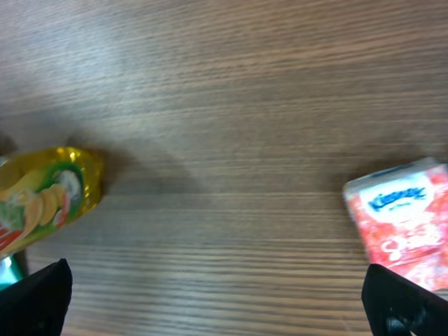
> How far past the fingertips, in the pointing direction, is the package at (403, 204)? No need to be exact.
8 centimetres.
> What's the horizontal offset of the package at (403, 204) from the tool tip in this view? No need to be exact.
11 centimetres to the right.
